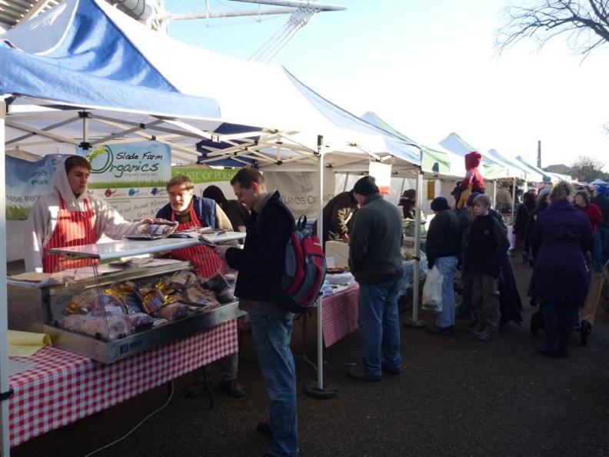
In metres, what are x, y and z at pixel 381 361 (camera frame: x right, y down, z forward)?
(0.73, 1.26, 4.42)

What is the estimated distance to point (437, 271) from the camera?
5.50 metres

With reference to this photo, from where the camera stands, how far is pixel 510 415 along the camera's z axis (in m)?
3.64

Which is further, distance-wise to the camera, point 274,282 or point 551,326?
point 551,326

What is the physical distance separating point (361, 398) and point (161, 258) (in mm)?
2003

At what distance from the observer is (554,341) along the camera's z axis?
16.3ft

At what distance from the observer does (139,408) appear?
364 centimetres

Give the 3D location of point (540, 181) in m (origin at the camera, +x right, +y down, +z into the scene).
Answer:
(8.55, -1.71, 16.86)

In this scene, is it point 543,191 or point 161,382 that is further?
point 543,191

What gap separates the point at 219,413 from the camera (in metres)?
3.56

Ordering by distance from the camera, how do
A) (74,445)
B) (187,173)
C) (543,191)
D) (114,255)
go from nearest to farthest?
(114,255) → (74,445) → (187,173) → (543,191)

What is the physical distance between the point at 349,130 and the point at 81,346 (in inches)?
116

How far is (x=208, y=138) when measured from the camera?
12.6 feet

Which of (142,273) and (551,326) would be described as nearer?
(142,273)

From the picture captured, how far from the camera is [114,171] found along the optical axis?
574 centimetres

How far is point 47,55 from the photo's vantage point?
2.61 meters

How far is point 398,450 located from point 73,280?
91.8 inches

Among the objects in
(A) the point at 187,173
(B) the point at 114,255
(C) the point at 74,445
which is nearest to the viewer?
(B) the point at 114,255

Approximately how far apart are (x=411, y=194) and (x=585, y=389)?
235 inches

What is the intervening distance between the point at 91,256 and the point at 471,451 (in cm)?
269

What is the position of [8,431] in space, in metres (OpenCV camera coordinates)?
(-1.23, 0.84, 1.94)

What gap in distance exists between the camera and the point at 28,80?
6.18ft

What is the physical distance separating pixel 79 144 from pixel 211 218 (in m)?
1.41
